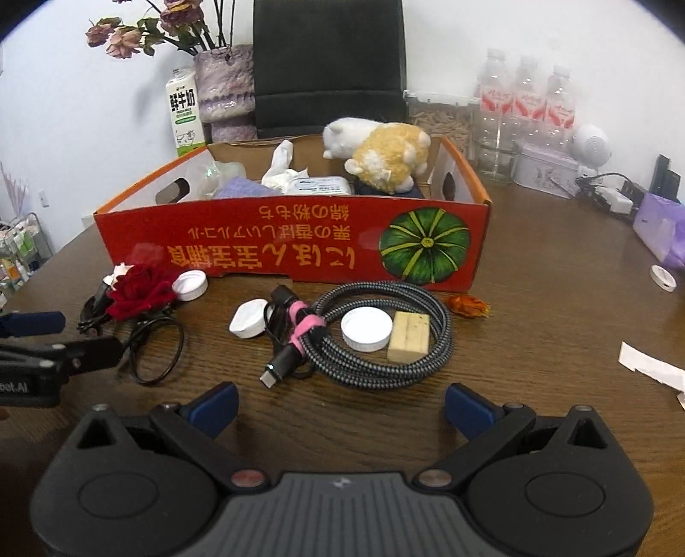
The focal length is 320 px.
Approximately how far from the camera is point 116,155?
725 mm

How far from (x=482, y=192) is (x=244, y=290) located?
0.186m

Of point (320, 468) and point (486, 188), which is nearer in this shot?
point (320, 468)

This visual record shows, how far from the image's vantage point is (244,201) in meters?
0.194

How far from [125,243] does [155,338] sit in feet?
0.352

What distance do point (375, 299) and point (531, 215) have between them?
267mm

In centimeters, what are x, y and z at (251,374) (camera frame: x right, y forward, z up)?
(-5.3, 17.6, -3.7)

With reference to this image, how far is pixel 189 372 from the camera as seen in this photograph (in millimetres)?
177

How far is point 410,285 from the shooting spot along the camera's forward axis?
0.211 meters

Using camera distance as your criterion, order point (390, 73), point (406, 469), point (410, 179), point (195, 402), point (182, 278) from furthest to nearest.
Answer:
1. point (390, 73)
2. point (410, 179)
3. point (182, 278)
4. point (406, 469)
5. point (195, 402)

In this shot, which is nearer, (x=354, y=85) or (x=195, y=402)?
(x=195, y=402)

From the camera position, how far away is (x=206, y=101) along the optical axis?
0.458m

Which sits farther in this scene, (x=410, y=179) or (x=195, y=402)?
(x=410, y=179)

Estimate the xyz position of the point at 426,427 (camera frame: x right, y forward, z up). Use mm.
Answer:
(41, 147, -59)

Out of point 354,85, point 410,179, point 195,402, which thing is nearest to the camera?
point 195,402

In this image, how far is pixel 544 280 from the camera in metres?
0.233

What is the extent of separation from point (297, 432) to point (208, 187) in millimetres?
305

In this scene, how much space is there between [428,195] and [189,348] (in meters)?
0.313

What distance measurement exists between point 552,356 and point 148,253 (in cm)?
32.4

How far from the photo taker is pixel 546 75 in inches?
14.29

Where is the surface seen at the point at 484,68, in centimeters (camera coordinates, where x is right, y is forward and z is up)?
(24.4, 39.3, 41.5)

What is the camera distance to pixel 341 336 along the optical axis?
0.193 m

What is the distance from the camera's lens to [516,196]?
14.84 inches
